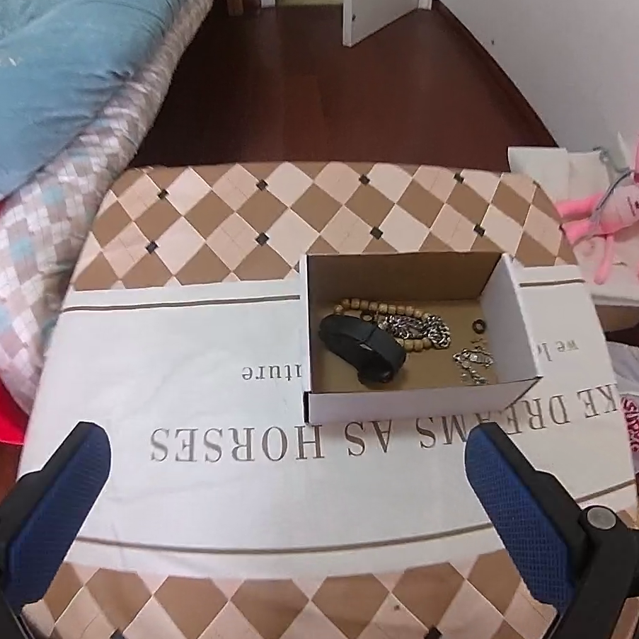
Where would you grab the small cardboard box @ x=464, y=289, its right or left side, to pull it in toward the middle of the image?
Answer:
Left
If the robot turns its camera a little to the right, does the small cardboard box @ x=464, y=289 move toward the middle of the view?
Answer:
Yes
